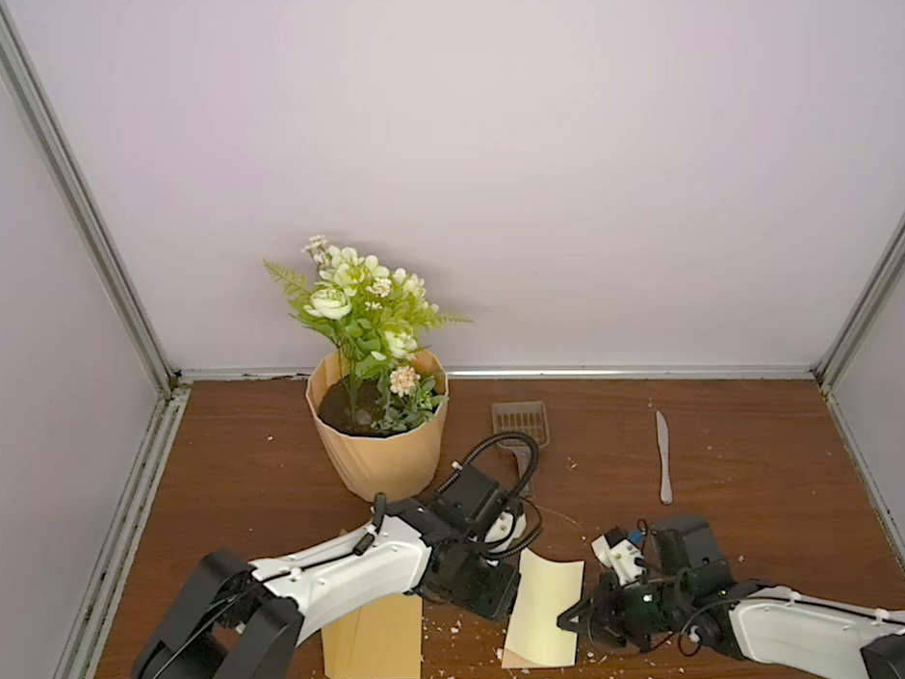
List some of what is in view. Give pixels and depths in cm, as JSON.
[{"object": "artificial green white plant", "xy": [377, 326], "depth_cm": 87.8}]
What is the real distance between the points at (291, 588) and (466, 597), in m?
0.319
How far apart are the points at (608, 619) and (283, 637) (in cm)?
43.0
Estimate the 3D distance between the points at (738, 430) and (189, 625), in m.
0.961
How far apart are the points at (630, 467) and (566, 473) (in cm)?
10.3
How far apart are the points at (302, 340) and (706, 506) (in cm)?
64.3
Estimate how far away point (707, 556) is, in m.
0.740
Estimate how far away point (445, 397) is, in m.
0.964
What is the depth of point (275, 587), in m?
0.514
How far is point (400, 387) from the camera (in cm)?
96.2
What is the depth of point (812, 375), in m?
1.276
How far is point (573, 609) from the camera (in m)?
0.882
